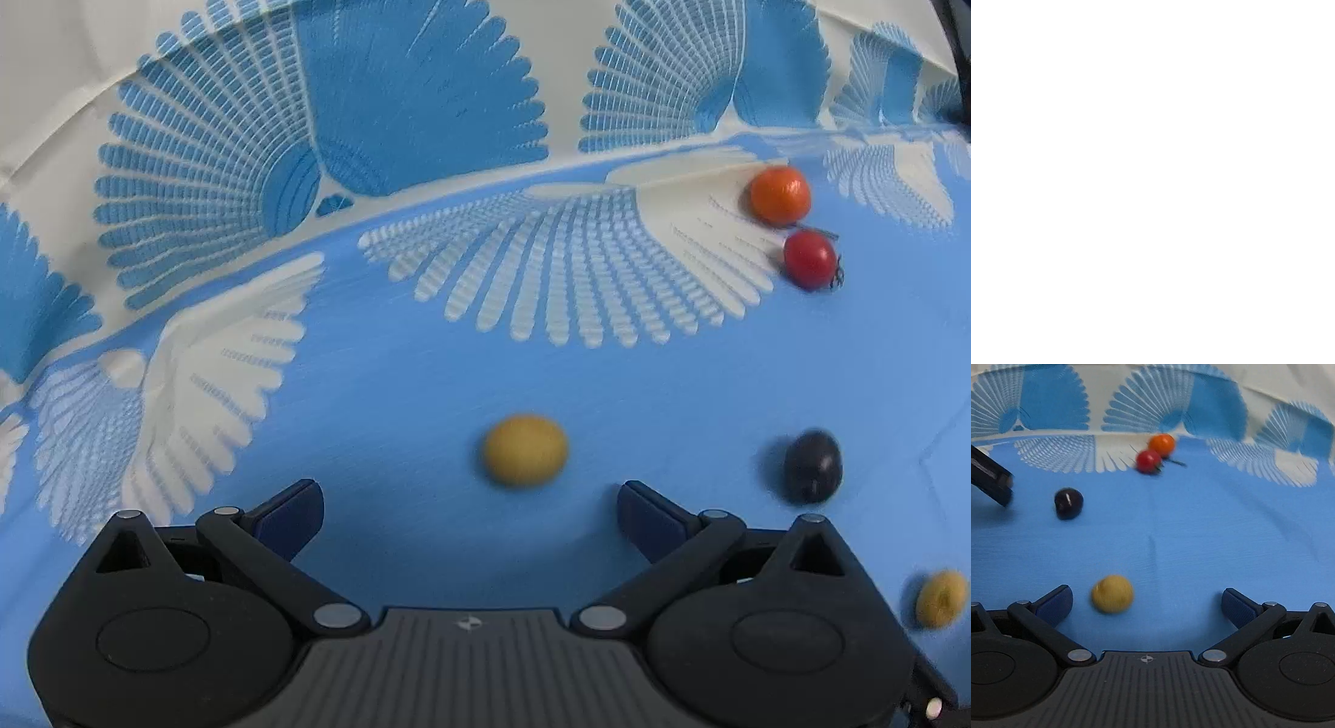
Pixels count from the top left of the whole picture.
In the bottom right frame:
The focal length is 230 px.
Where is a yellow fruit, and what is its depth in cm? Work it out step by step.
Pixel: (1112, 594)
Endpoints: (1112, 575), (1112, 614)
Apparent size = 614 − 575 = 39 px
Physical size ≈ 2.4 cm
Depth = focal length × physical size ÷ apparent size = 230 × 2.4 ÷ 39 = 14.2 cm
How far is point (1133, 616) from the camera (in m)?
0.14
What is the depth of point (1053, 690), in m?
0.04
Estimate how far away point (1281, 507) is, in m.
0.24
